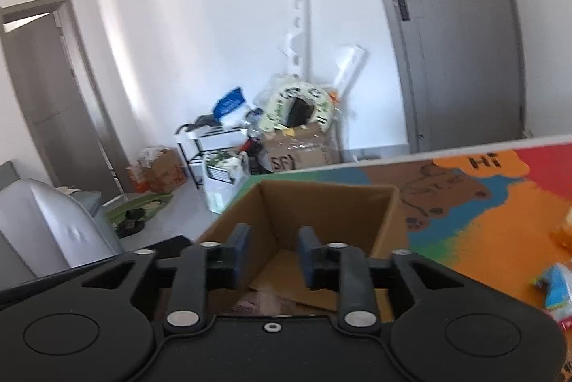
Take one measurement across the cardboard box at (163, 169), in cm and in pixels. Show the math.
Physical span: about 30.4 cm
Edges: (157, 157), (173, 189)
Span in the image = sqrt((173 - 157)^2 + (189 - 157)^2) = 36 px
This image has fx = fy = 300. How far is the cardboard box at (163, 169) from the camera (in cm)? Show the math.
Depth = focal length * physical span / span in the image = 300 * 30.4 / 36 = 253.3 cm
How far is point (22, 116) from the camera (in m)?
1.71
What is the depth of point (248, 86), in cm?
205.5
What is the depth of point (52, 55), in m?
2.01
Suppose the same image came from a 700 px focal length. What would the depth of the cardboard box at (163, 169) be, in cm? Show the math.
Depth = focal length * physical span / span in the image = 700 * 30.4 / 36 = 591.1 cm
